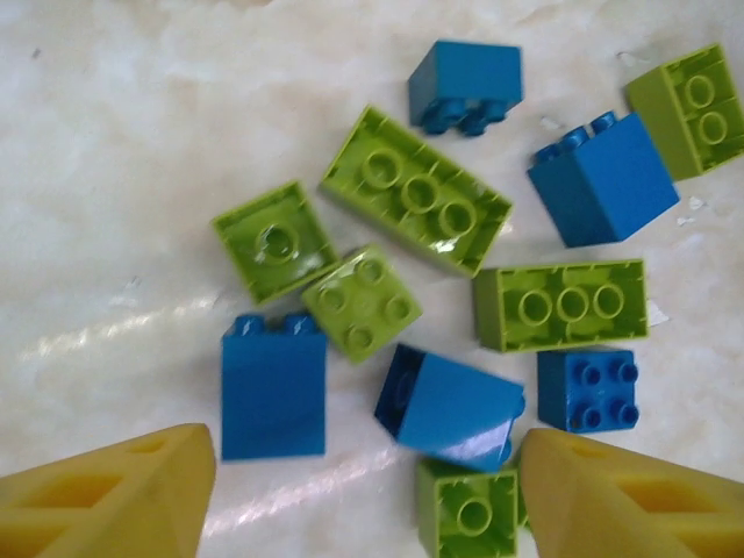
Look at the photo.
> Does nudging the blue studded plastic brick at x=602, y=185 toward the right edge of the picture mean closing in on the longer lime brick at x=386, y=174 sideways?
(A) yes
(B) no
(B) no
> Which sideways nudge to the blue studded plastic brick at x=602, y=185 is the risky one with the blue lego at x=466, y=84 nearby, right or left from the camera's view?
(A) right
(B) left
(B) left
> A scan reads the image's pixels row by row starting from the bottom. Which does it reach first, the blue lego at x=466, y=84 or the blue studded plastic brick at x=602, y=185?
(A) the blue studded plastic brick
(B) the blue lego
(A) the blue studded plastic brick
